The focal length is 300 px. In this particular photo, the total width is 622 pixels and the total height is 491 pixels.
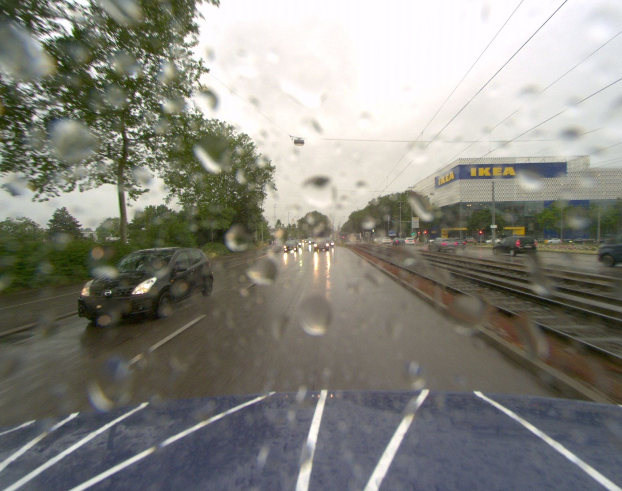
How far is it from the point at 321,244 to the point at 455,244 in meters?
14.8

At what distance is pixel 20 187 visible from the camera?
12688 mm

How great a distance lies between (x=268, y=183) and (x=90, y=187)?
58.9 ft

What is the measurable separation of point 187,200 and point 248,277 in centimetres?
2765

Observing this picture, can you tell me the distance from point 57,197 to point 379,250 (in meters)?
26.7

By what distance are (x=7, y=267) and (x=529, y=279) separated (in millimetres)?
18162

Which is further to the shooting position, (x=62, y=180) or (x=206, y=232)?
(x=206, y=232)

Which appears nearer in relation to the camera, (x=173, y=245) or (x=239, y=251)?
(x=173, y=245)

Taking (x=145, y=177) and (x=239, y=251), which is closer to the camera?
(x=145, y=177)

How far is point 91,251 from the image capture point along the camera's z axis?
13459mm

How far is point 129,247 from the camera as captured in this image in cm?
1704

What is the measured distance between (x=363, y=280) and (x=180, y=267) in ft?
19.7

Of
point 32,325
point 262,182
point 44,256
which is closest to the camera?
point 32,325

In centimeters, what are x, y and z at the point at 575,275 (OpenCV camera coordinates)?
(1026, 117, 1115)

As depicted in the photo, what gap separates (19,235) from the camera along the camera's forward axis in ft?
37.7

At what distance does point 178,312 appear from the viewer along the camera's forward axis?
693cm

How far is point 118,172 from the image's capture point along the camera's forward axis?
17.0 m

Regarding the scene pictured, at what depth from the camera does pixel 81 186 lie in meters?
19.3

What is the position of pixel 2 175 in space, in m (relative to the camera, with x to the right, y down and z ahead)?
(-11.25, -2.58, 11.45)

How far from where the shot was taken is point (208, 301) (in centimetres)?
848

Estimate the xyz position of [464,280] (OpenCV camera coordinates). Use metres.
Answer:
(5.90, 1.34, 11.25)

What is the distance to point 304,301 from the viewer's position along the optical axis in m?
7.87

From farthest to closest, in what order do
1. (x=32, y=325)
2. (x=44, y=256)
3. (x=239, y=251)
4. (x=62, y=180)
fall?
(x=239, y=251)
(x=62, y=180)
(x=44, y=256)
(x=32, y=325)
